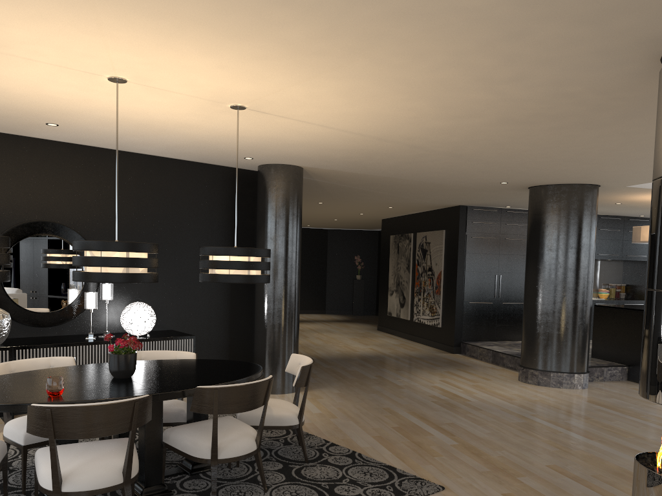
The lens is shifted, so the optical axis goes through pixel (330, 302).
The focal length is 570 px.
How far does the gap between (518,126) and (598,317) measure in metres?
5.35

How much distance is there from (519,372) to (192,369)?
214 inches

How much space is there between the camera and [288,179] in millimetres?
6711

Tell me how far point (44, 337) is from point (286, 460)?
2.90 m

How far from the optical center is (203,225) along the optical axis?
6804 millimetres

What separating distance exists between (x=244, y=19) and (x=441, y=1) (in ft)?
3.06

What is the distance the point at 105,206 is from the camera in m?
6.06

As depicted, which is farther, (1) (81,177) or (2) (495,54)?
(1) (81,177)

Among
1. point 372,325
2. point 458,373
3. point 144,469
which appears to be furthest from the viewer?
point 372,325

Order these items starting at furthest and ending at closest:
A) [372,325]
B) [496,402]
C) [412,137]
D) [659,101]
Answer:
[372,325] → [496,402] → [412,137] → [659,101]

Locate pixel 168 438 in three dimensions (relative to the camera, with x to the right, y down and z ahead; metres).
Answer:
(-1.09, 0.91, 3.82)

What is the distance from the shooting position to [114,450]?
132 inches

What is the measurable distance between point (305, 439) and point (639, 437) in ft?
10.6

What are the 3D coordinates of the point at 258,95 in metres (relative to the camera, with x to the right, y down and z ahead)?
(-0.51, -1.45, 3.98)

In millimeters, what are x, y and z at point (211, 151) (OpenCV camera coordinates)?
(-1271, -1604, 6050)

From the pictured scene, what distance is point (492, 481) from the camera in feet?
13.9

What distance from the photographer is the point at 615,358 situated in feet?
28.3

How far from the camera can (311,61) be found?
3.29 meters

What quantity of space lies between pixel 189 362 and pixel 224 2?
2.72m

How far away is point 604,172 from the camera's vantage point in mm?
6594

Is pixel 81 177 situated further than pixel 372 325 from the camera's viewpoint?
No

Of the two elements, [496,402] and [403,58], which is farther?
[496,402]

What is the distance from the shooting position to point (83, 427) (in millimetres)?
2999
